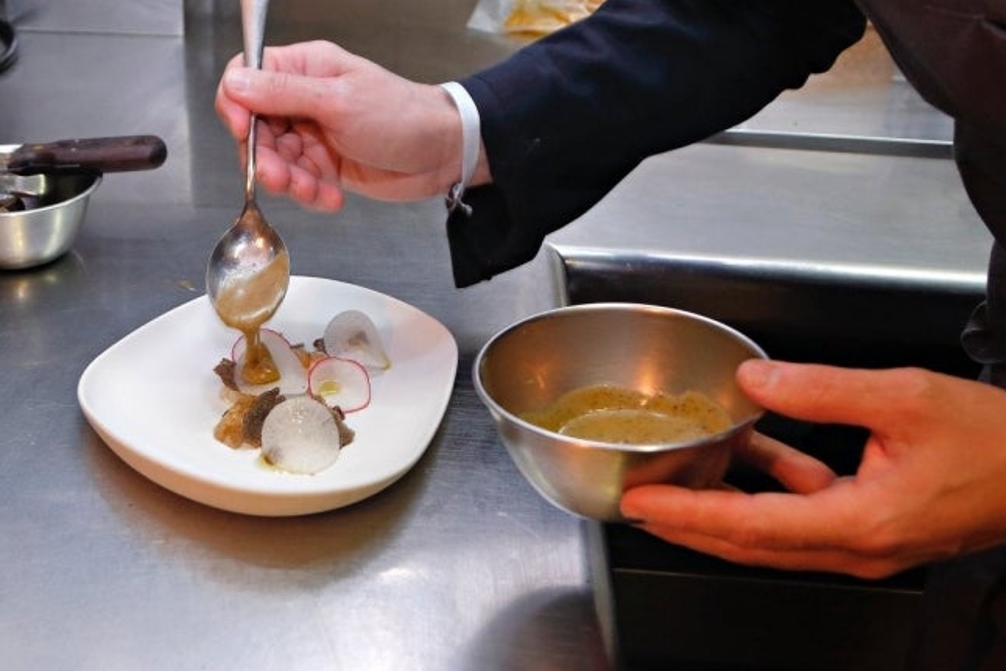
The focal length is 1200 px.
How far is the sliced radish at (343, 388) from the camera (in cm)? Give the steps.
Endpoints: (308, 385), (370, 385)
True size ≈ 4.4 cm
Size in pixels = 370 - 308 = 62 px
Depth = focal length * true size / size in pixels = 1200 * 4.4 / 62 = 85.2 cm
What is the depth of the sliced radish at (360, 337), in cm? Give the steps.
Endpoints: (322, 340), (383, 340)
True size ≈ 4.4 cm
Size in pixels = 383 - 322 = 61 px
Depth = focal length * true size / size in pixels = 1200 * 4.4 / 61 = 86.6 cm
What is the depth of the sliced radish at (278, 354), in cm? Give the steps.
Endpoints: (234, 370), (308, 370)
True size ≈ 5.3 cm
Size in pixels = 308 - 234 = 74 px
Depth = focal length * true size / size in pixels = 1200 * 5.3 / 74 = 85.9 cm
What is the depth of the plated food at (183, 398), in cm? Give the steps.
Endpoints: (77, 394), (452, 394)
True size ≈ 25.4 cm
Size in pixels = 452 - 77 = 375 px
Depth = focal length * true size / size in pixels = 1200 * 25.4 / 375 = 81.3 cm
